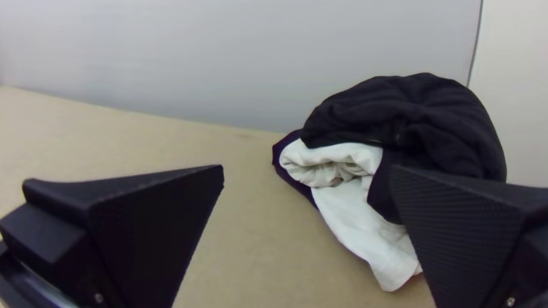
Operator: Pick the nearer of the surface at (371,30) and the surface at (440,276).
(a) the surface at (371,30)
(b) the surface at (440,276)
Robot: (b)
Operator: Pick the nearer of the surface at (197,182) and the surface at (176,28).
(a) the surface at (197,182)
(b) the surface at (176,28)
Robot: (a)
Operator: Pick the nearer of the surface at (201,279) and the surface at (439,217).
(a) the surface at (201,279)
(b) the surface at (439,217)
Robot: (b)
Operator: Judging from the image, how far is the surface at (439,217) from the surface at (440,276)?
(a) 0.020 m
(b) 0.010 m
(c) 0.003 m
(d) 0.005 m
Robot: (a)
Operator: Report the depth value at the surface at (275,286).
(a) 0.330 m
(b) 0.227 m
Robot: (b)
Operator: How long would a straight line from the surface at (275,286) to the surface at (371,30) be?
(a) 0.340 m
(b) 0.562 m
Robot: (b)
